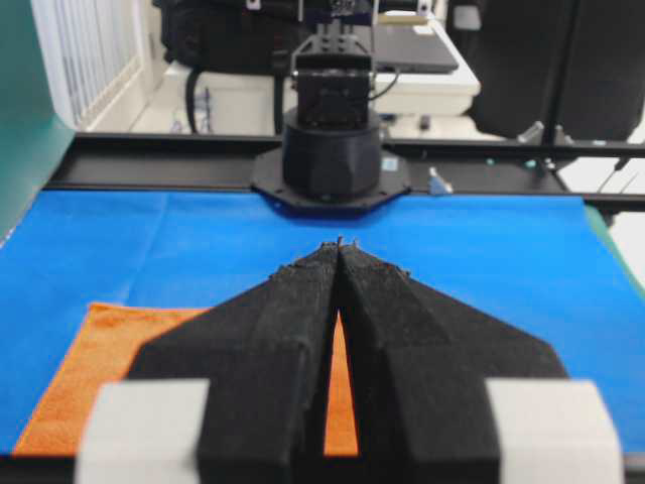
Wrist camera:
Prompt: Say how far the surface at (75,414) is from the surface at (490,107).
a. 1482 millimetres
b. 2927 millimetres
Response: a

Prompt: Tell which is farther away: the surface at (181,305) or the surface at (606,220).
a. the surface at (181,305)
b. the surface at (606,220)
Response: b

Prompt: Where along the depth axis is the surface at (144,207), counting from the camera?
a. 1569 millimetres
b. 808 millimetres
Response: b

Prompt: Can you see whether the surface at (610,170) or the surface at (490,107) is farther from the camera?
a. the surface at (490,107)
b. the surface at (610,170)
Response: a

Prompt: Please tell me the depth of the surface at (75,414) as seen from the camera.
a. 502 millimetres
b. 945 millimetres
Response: a

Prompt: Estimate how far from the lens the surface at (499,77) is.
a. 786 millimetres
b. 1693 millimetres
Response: b

